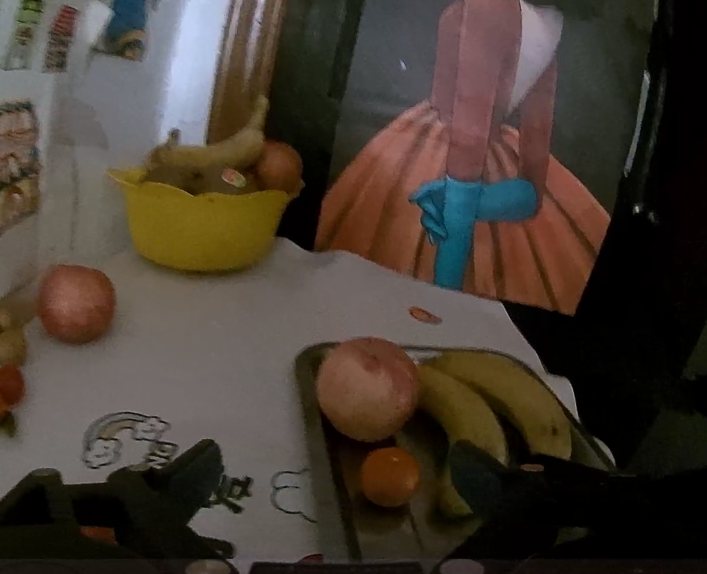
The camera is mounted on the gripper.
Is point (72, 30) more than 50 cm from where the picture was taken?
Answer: no
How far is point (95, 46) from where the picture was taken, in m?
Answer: 0.313 m
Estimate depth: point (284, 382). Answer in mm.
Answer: 300 mm
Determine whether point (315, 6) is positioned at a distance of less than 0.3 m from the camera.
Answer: no
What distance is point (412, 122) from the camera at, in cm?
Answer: 75.0 cm
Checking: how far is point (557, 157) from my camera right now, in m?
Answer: 0.771 m
